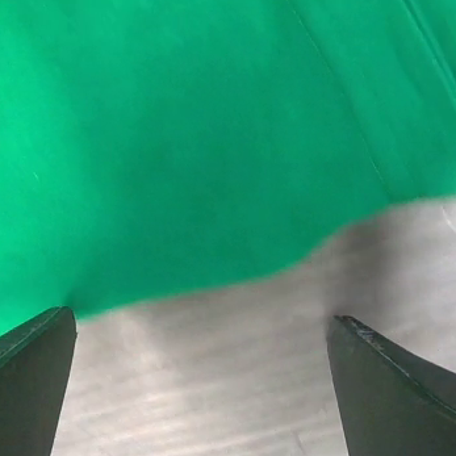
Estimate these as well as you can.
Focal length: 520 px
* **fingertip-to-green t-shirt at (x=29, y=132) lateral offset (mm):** left: 51
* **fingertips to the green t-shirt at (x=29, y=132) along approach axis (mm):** 48
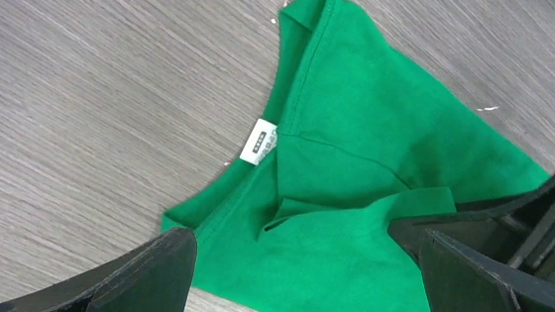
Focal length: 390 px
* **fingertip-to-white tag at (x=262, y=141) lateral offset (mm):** left: 32
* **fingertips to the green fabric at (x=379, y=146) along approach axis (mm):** 131
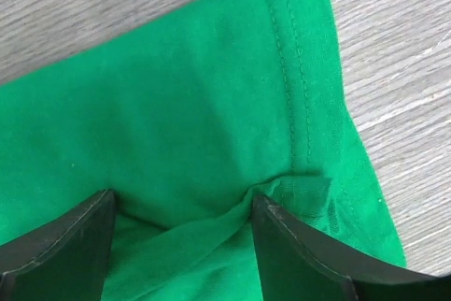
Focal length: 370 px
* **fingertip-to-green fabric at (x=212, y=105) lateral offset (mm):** right: 12
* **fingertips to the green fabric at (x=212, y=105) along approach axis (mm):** 28
